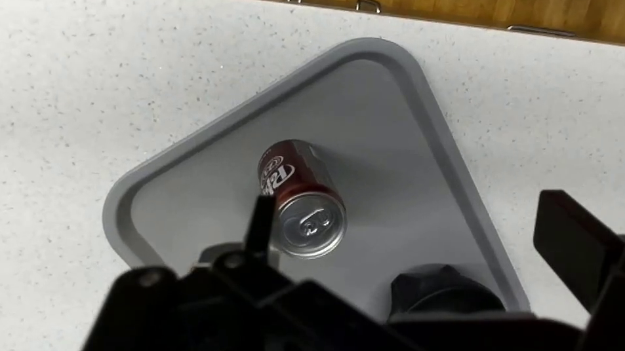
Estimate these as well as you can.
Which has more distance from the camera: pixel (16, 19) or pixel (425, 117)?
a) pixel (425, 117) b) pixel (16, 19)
a) pixel (425, 117)

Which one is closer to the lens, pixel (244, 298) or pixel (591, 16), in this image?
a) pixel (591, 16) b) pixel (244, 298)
b) pixel (244, 298)

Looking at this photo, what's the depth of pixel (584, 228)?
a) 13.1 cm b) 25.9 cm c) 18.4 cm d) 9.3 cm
a) 13.1 cm

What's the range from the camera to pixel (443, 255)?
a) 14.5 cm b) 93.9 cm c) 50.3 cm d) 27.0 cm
c) 50.3 cm

